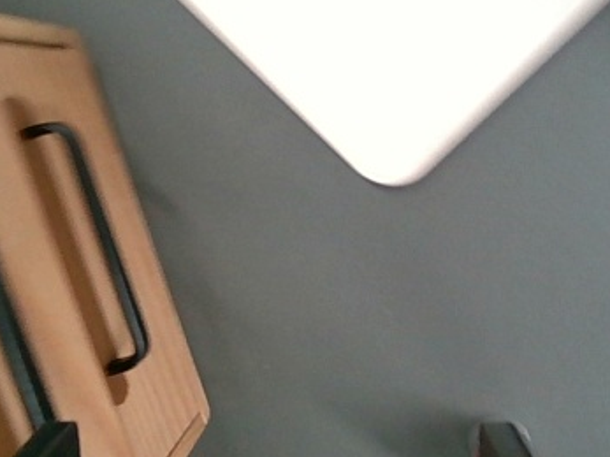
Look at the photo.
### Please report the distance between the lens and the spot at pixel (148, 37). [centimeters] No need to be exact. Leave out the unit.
54

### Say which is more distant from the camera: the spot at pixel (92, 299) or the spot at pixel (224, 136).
spot at pixel (224, 136)

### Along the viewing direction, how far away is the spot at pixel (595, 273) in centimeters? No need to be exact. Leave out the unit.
52

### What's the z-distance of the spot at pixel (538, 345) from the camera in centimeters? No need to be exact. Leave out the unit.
54

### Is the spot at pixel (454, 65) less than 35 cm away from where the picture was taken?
no

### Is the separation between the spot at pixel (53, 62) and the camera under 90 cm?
yes

